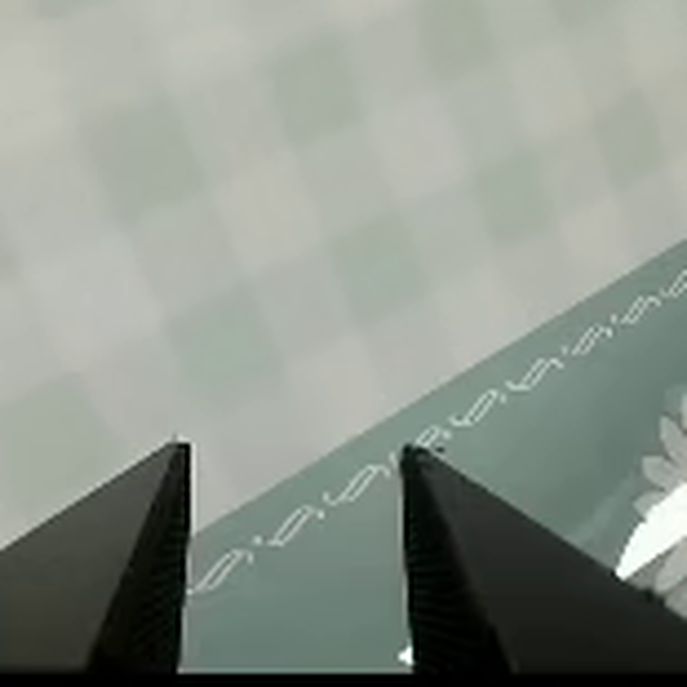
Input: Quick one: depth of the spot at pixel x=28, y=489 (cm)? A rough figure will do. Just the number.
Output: 37
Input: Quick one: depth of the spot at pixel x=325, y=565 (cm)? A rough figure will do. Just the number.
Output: 43
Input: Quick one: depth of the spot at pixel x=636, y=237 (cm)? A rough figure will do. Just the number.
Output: 52
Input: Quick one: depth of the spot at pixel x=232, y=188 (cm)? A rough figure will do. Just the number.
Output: 41
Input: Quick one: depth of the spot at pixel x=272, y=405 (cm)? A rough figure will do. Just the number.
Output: 42
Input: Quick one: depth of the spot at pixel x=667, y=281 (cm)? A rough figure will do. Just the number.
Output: 53
